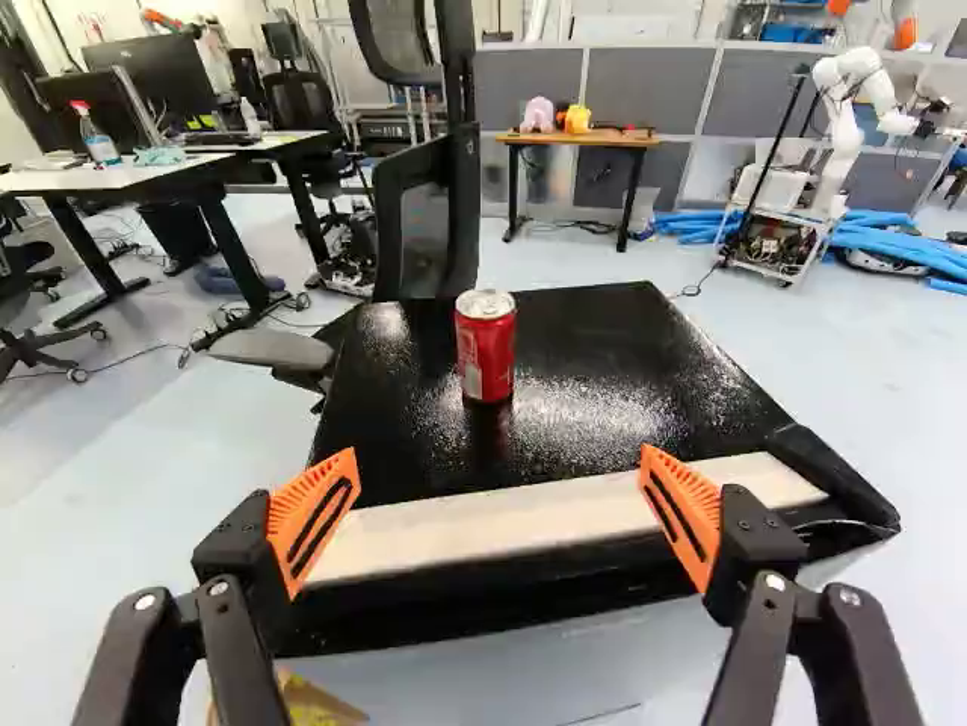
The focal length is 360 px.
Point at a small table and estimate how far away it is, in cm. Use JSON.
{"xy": [582, 139], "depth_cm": 225.6}
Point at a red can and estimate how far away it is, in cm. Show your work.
Location: (485, 356)
Edges: (485, 289), (485, 403)
Apparent size = 403 - 289 = 114 px
Physical size ≈ 11.2 cm
Depth = focal length · physical size / apparent size = 360 · 11.2 / 114 = 35.4 cm
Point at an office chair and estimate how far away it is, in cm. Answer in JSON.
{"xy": [426, 218], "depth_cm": 64.4}
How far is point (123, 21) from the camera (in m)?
4.401
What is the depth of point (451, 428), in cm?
35.6
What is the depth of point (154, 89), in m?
1.513
